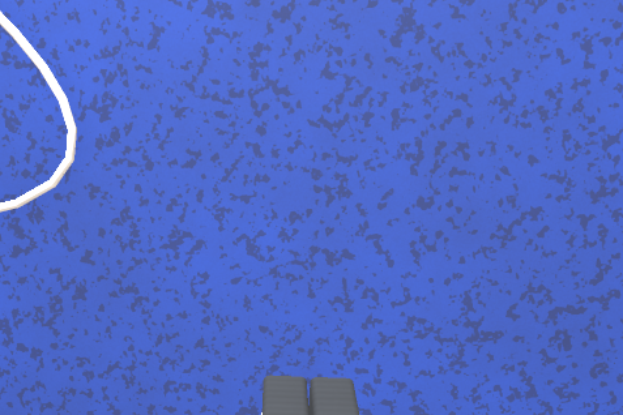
left/right shift for pixel (389, 396) (metres; count left as positive) ... -0.034
fingertips to pixel (389, 396) along approach axis (metres) ... 0.081
